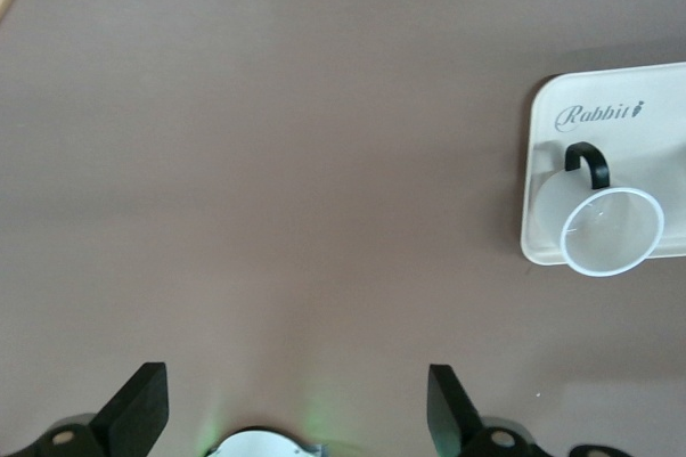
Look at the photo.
how far ahead of the gripper tips is the tray located at (542, 161) along its axis
[A] 21.5 centimetres
[B] 51.2 centimetres
[C] 33.1 centimetres
[D] 13.9 centimetres
C

Checking alignment with the tray located at (542, 161): does the arm go left or right?
[A] right
[B] left
A

Self-check: in my camera frame, up or down to aim at the tray located at (542, 161)?
[A] up
[B] down
A

